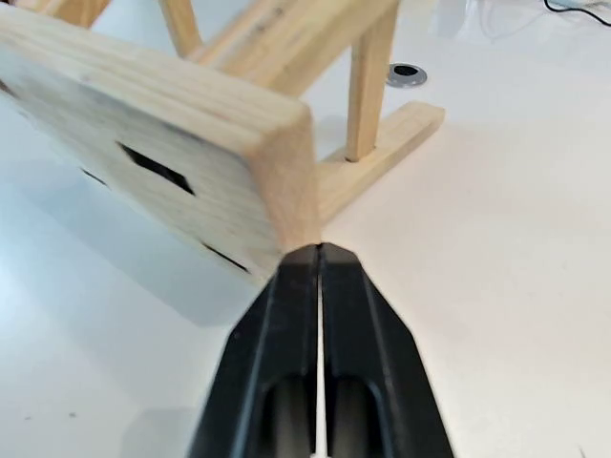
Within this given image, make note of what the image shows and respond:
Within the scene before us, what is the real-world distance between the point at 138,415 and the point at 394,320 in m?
0.157

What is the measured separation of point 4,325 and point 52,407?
7.1 centimetres

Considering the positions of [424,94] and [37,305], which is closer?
[37,305]

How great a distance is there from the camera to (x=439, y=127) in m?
0.283

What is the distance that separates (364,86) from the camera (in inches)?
7.53

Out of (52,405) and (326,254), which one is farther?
(52,405)

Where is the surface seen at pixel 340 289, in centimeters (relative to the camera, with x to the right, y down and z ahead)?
(0.7, 1.1, 7.0)

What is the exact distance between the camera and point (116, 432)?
0.483 feet

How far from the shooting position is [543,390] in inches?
5.84

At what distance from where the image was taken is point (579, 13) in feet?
1.560

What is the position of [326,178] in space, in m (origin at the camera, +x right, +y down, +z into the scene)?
(0.013, -0.051, 0.228)

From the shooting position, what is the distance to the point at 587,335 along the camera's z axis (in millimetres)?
164

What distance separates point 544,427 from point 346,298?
148 mm

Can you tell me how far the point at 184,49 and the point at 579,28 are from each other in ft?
1.931

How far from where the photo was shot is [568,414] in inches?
5.56

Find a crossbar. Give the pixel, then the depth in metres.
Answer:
(369, 86), 0.193 metres

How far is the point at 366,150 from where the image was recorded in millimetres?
236

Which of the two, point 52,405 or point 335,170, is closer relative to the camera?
point 52,405
